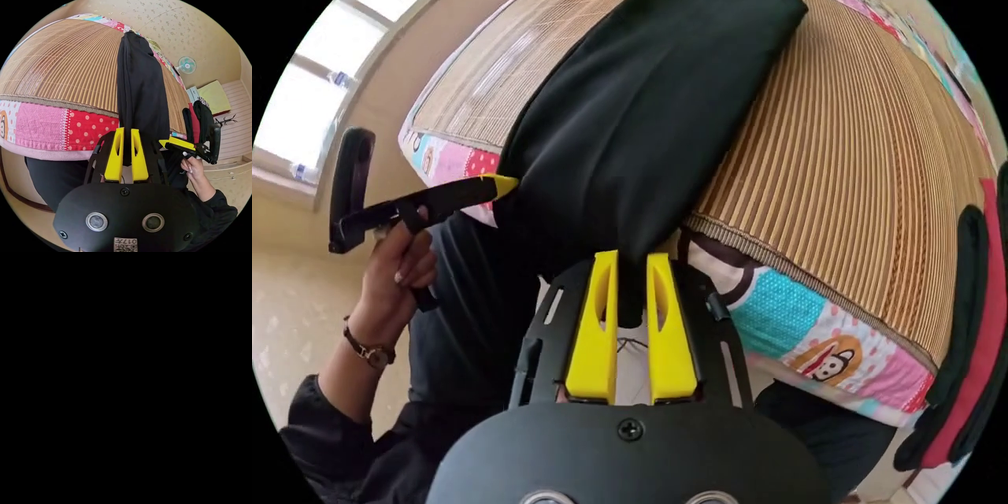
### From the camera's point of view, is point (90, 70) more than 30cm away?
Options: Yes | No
No

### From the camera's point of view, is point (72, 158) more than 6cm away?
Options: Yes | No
Yes

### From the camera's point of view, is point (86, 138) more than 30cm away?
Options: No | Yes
No

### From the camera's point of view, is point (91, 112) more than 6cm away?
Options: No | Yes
Yes

